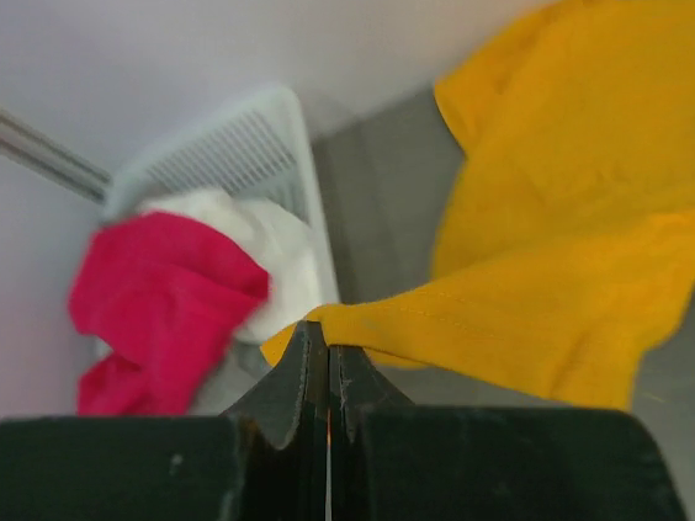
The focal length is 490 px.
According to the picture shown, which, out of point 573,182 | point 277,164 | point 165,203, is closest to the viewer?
point 573,182

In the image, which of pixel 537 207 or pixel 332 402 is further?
pixel 537 207

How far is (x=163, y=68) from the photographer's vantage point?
475 mm

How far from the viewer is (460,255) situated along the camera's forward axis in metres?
0.44

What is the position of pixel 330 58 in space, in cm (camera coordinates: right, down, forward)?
(-1.7, -20.8, 50.3)

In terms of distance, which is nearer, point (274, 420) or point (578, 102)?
point (274, 420)

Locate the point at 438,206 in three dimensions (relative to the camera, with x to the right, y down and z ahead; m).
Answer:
(0.092, -0.055, 0.497)

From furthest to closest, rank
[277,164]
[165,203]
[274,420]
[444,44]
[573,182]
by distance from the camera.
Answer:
[277,164], [444,44], [165,203], [573,182], [274,420]

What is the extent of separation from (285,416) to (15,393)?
0.45 metres

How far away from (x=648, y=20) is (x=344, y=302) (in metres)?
0.38

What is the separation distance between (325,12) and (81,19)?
21.4cm

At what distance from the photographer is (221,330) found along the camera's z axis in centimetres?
35.7

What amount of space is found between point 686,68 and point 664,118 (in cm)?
4.7

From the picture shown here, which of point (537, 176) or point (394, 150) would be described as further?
point (394, 150)

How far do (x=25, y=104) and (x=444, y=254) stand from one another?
43.9 centimetres

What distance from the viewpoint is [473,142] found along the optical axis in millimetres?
486

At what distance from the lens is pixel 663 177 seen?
0.37 meters

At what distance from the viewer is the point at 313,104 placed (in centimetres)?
55.4

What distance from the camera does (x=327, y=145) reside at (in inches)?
23.31

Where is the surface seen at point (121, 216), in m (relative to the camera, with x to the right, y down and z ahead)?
(-0.260, -0.051, 0.551)

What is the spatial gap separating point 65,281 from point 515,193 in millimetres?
457

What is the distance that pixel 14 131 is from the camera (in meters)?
0.48

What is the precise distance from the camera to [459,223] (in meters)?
0.45
